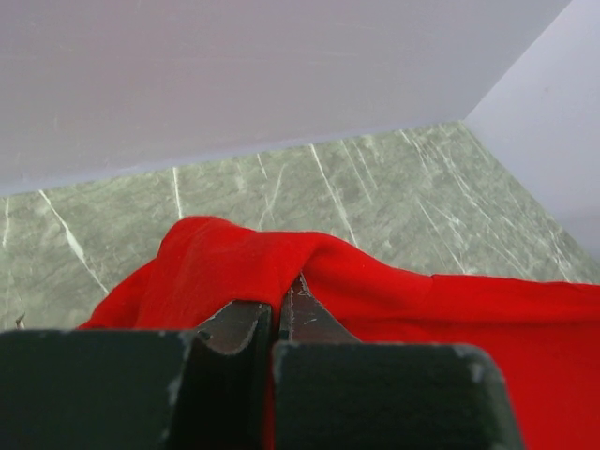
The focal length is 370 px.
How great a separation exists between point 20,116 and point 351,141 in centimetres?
31.0

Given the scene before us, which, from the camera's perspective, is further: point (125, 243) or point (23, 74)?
point (125, 243)

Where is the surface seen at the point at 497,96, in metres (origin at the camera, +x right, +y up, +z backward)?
(0.309, 0.204, -0.566)

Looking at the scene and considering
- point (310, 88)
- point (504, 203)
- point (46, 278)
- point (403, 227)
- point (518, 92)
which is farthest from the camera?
point (518, 92)

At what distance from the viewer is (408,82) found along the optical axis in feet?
1.36

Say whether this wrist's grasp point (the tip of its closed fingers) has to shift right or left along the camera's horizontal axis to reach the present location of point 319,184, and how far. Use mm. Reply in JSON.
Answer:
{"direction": "right", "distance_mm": 26}

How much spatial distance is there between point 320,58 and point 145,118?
5.88 inches

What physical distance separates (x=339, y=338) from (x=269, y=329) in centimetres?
1.7

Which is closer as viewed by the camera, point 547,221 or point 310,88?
point 310,88

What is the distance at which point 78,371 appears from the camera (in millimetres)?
32

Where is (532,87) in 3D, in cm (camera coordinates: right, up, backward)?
(33.9, 20.3, -52.8)

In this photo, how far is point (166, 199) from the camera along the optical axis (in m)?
0.27

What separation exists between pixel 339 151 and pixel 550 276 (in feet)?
0.95

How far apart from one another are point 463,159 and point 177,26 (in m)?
0.42

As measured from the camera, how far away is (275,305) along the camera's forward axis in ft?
0.32

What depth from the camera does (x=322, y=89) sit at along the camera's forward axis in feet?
1.11

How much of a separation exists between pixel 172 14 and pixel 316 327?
0.675ft

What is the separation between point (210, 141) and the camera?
307 mm

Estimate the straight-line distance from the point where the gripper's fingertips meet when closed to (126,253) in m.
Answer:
0.14

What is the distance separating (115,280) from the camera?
0.737ft

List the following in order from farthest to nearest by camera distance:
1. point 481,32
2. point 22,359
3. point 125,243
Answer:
1. point 481,32
2. point 125,243
3. point 22,359

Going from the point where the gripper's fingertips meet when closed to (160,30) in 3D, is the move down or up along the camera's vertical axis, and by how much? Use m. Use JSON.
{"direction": "up", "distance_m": 0.132}

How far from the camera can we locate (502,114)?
56.8cm

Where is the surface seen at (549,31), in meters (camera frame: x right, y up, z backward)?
(0.343, 0.268, -0.496)

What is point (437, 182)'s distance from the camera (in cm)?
44.6

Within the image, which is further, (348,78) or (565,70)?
(565,70)

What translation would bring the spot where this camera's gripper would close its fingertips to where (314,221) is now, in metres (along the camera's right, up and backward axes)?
(0.020, 0.023, -0.174)
